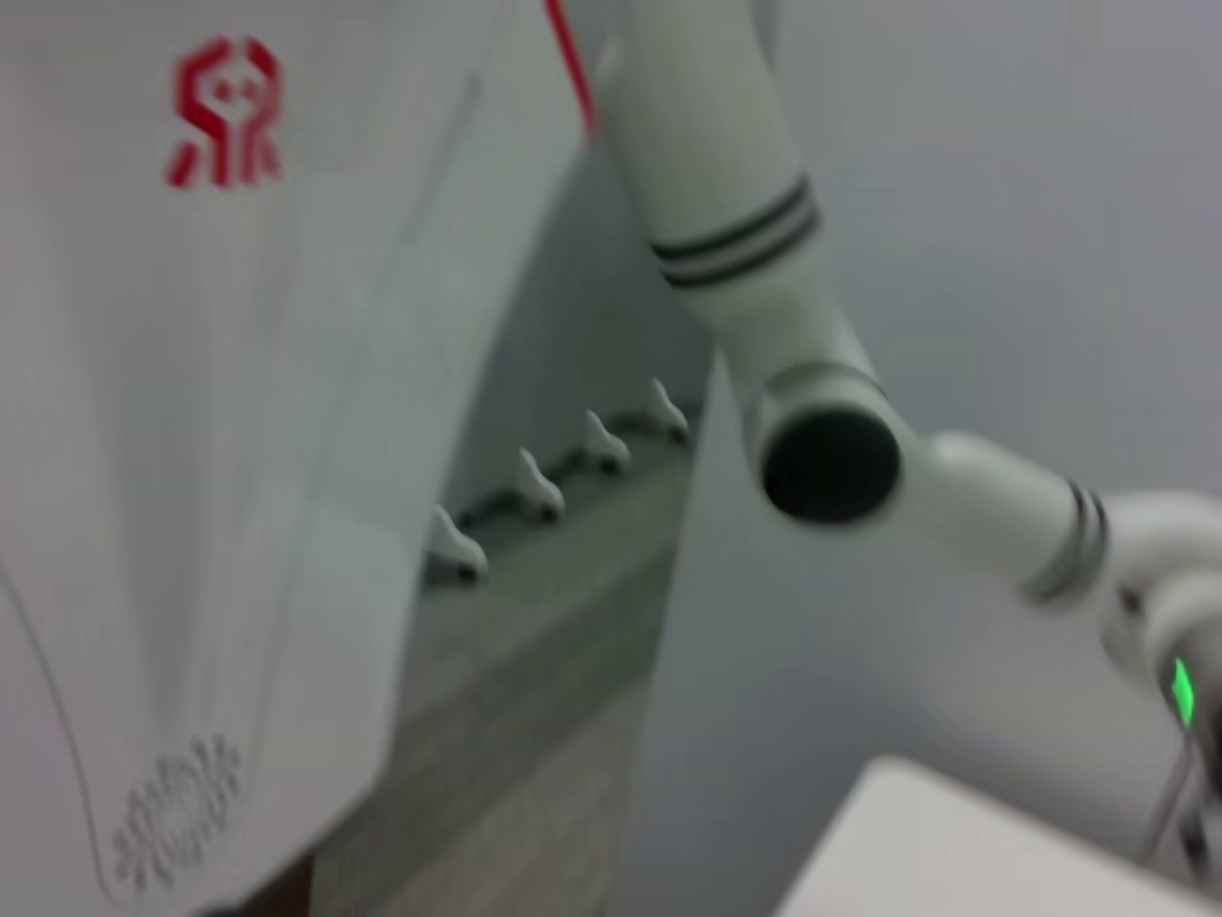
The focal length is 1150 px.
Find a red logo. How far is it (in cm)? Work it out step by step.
Location: (226, 90)
Edges: (221, 186), (228, 41)
Span in pixels = √((228 − 221)² + (186 − 41)²) = 145 px
True span ≈ 2.7 cm
Depth = focal length × true span ÷ span in pixels = 1150 × 2.7 ÷ 145 = 21.4 cm
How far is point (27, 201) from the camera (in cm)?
19.5
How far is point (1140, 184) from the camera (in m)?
0.70
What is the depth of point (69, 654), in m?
0.24
